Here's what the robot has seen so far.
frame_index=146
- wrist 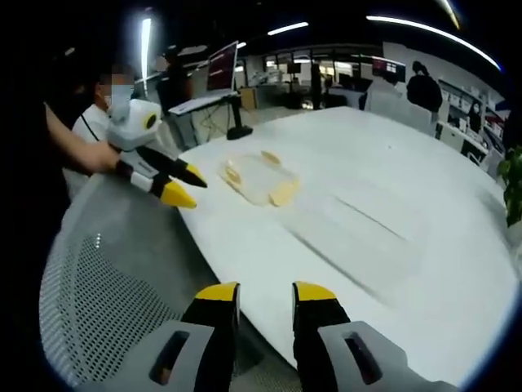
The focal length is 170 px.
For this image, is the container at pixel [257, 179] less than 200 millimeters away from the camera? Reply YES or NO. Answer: NO
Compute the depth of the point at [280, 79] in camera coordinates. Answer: 4226 millimeters
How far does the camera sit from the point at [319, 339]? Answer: 51 millimeters
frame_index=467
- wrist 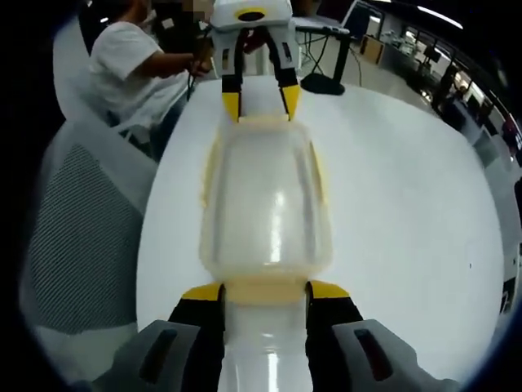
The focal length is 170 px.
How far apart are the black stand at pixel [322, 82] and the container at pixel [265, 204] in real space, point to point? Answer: 308 millimeters
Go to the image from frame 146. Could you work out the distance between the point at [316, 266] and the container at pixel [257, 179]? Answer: 215 millimeters
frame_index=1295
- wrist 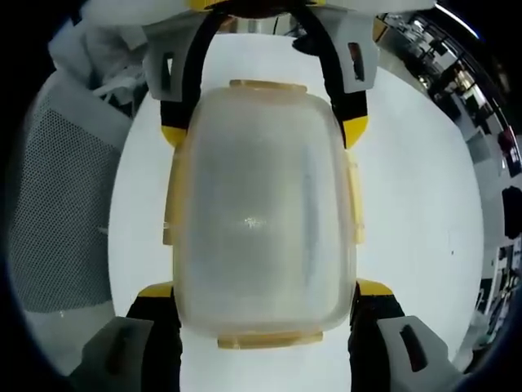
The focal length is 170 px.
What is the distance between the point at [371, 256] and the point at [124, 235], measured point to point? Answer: 281 millimeters
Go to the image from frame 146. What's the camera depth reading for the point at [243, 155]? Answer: 452 millimeters
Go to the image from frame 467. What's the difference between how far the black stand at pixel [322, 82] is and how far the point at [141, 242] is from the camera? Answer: 117 millimeters
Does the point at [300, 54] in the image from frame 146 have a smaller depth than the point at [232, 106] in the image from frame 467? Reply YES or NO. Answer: NO
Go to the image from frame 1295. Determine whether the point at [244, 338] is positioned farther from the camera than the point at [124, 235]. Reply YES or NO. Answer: NO
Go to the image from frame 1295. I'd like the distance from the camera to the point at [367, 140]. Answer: 203 millimeters
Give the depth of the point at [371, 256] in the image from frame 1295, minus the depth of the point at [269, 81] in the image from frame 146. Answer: -4165 millimeters
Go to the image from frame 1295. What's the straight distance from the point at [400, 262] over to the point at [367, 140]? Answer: 175 millimeters
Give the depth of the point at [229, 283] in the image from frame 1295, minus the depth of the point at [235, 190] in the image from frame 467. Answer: -67 millimeters
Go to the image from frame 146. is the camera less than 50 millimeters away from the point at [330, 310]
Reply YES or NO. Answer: NO
